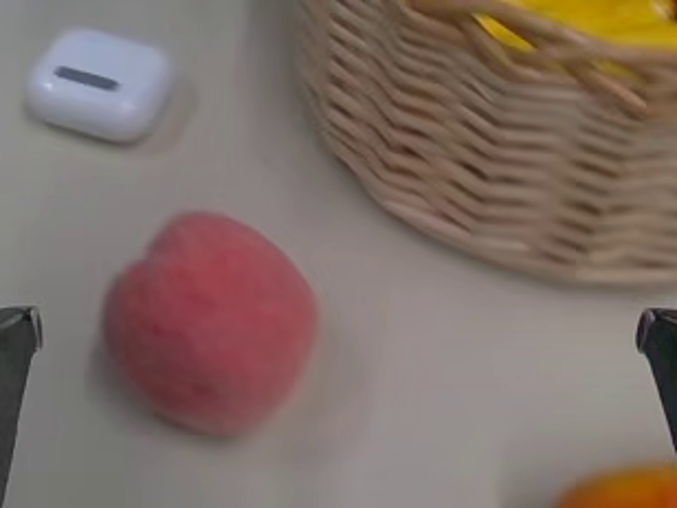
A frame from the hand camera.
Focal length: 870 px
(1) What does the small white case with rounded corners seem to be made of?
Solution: It seems to be made of smooth, glossy plastic.
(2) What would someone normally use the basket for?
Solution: It is normally used for holding or carrying things such as fruit.
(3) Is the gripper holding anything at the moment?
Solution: No, nothing
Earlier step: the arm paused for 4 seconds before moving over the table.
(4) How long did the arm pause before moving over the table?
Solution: The arm paused for 4 seconds.
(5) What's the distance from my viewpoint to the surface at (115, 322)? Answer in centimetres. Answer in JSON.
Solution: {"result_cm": 22.9}
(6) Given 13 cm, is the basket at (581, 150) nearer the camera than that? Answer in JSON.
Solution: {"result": false}
